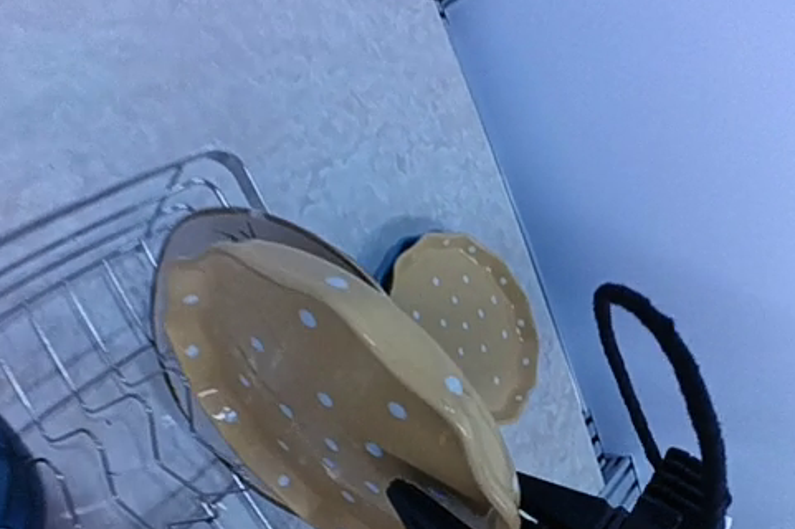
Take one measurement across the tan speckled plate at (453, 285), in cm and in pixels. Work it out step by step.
Real span ≈ 18.7 cm
Edges: (416, 243), (535, 381)
Apparent span = √((535 - 416)² + (381 - 243)²) = 182 px
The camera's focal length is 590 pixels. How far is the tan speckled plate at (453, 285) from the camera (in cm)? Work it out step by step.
Depth = focal length · real span / apparent span = 590 · 18.7 / 182 = 60.6 cm
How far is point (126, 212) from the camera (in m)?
0.358
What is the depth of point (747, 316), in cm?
66.8
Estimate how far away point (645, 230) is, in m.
0.716
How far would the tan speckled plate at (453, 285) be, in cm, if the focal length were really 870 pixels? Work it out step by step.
Depth = focal length · real span / apparent span = 870 · 18.7 / 182 = 89.4 cm
